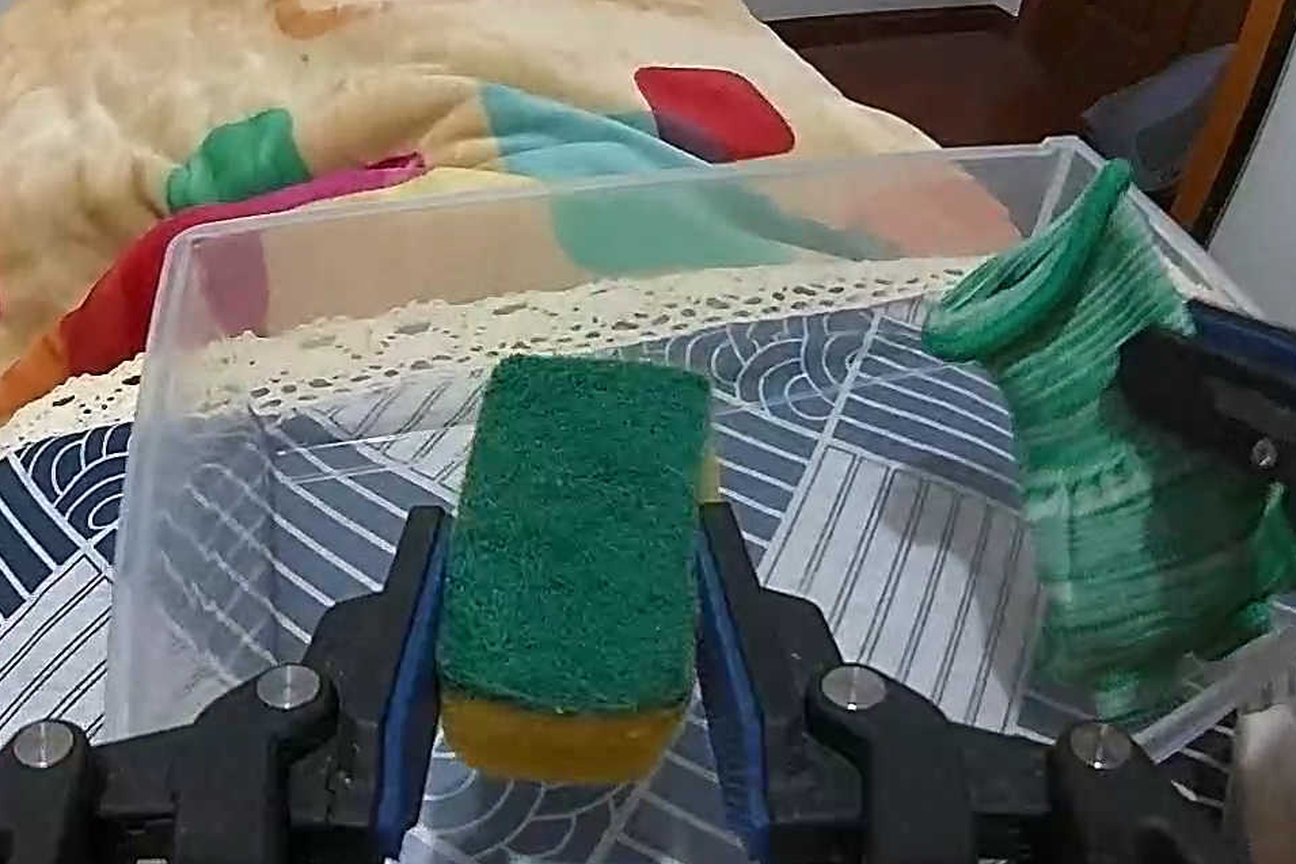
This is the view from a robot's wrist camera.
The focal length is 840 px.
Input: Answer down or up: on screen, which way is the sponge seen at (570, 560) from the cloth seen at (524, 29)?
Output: down
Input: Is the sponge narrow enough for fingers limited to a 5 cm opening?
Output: Yep
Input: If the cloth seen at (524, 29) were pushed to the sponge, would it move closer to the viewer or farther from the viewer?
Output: closer
